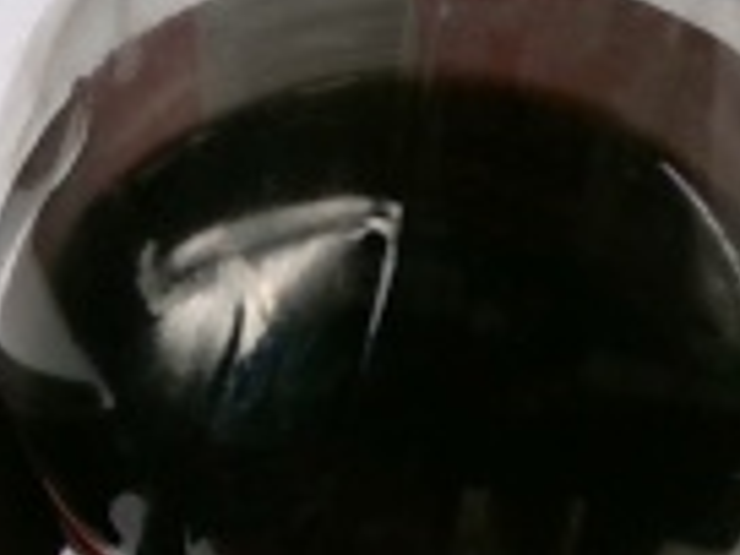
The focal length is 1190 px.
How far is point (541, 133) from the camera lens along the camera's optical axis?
0.072m

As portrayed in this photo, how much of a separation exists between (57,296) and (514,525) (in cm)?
3.4

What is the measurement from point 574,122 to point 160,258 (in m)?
0.027

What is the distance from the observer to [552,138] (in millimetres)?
72

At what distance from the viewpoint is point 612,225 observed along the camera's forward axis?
2.82 inches

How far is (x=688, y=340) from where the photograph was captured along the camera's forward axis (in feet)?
0.238

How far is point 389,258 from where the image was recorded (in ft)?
0.231

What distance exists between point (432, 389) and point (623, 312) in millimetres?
12

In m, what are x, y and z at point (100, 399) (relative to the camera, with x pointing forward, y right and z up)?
(0.076, -0.018, -0.008)

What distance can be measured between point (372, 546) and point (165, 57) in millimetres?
34

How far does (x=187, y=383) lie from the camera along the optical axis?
7.3 cm

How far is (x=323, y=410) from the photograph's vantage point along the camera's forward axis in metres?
0.070

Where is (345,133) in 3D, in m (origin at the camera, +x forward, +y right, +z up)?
(0.072, -0.002, 0.009)

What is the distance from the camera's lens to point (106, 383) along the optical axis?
7.6cm

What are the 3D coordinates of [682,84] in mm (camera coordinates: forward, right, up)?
(74, 19, 12)

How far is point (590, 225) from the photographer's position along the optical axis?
0.071 meters

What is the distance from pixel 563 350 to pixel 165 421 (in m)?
0.025
